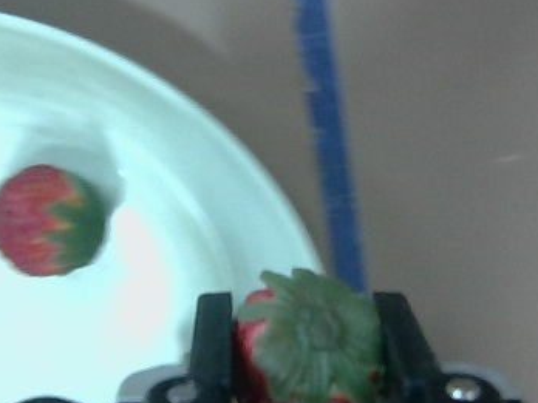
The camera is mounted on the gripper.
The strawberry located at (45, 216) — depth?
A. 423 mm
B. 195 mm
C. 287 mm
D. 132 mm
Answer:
B. 195 mm
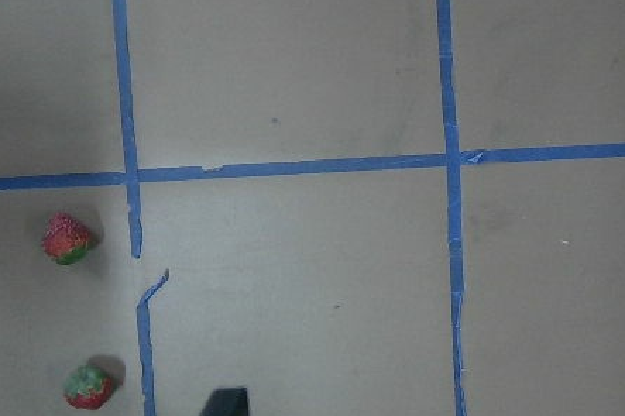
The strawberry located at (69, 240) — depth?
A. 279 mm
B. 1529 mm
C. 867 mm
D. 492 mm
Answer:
D. 492 mm
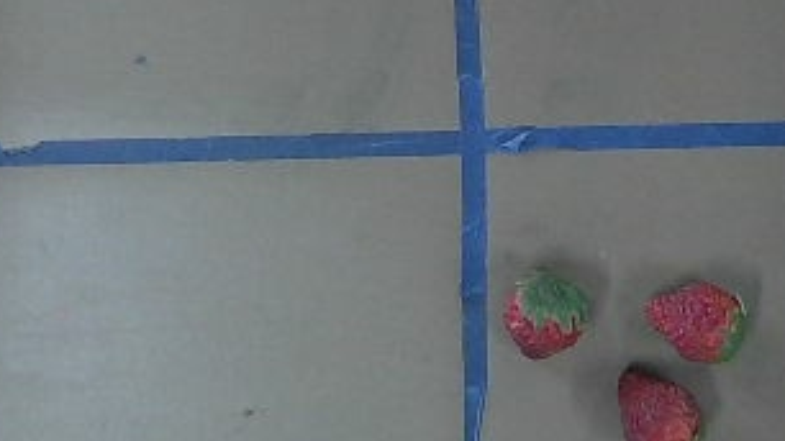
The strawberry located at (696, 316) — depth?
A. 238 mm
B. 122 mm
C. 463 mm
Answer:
C. 463 mm
